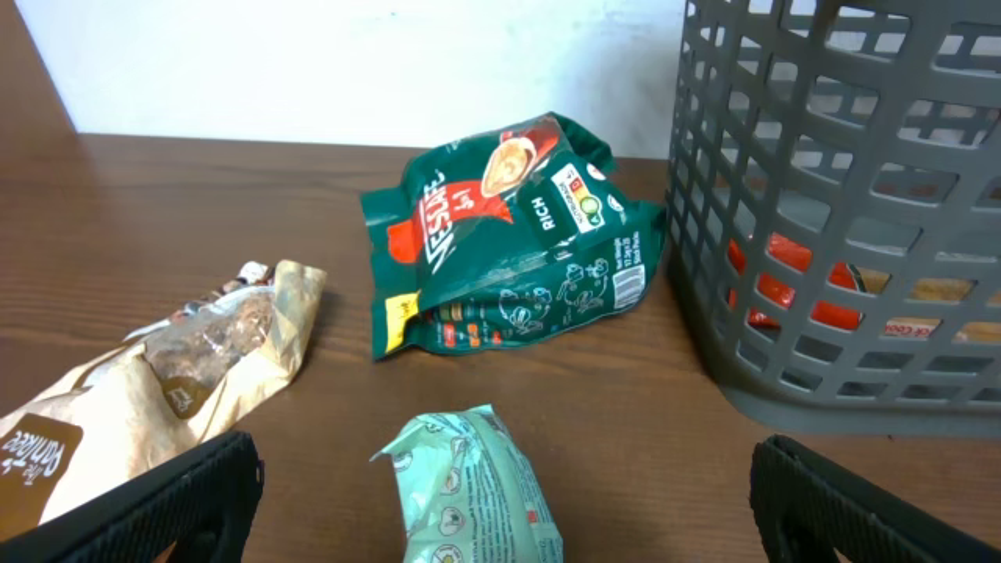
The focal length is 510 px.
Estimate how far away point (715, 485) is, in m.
0.267
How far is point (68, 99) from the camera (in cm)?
60.9
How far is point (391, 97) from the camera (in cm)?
58.2
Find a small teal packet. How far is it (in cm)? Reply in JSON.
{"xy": [477, 518], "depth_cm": 20.1}
